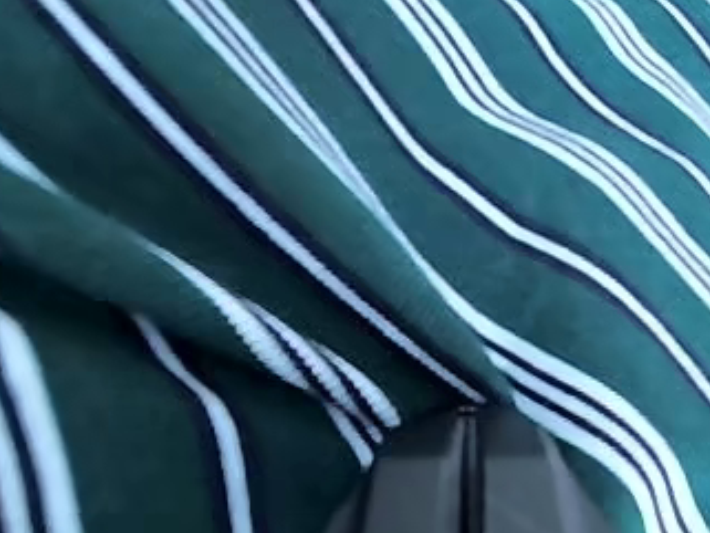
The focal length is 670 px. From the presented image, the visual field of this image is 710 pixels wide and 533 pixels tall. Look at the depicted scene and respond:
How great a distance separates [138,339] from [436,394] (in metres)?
0.042

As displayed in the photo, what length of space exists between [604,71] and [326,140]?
74 mm

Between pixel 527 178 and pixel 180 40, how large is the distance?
6.3 cm

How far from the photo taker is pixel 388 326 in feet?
0.323

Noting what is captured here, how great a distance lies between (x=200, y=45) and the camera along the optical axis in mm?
112

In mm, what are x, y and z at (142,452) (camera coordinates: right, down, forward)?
(-26, 23, 81)

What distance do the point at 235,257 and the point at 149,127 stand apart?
0.84 inches

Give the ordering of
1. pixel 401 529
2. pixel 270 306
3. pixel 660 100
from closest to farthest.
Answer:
pixel 401 529 → pixel 270 306 → pixel 660 100

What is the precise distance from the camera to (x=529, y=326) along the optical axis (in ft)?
0.361

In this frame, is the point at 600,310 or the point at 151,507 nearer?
the point at 151,507

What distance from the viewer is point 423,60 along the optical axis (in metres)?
0.136

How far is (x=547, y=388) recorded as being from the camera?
0.104 meters

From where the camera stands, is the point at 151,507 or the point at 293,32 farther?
the point at 293,32

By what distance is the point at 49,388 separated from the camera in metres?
0.080

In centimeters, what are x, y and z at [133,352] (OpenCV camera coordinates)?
(-2.8, 1.1, 8.7)

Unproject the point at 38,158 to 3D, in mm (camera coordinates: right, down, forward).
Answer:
(-42, -14, 96)

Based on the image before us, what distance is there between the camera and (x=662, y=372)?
111 millimetres

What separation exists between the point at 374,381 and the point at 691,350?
6.0 centimetres

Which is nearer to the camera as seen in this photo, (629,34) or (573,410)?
(573,410)

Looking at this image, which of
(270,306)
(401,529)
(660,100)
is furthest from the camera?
(660,100)

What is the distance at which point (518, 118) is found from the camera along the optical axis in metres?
0.137

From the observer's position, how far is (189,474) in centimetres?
8.2

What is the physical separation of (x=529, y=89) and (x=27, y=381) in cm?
11.0
